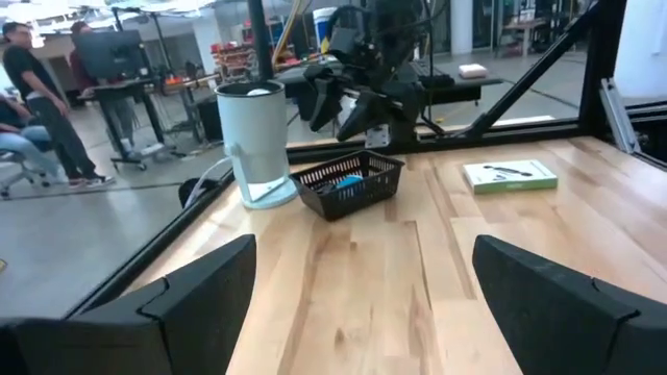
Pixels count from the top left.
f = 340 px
How far in front of the end effector tip, along its axis, is the black basket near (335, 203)? approx. 354mm
What lateral correction lines the TCP up with the black basket? 14mm to the left
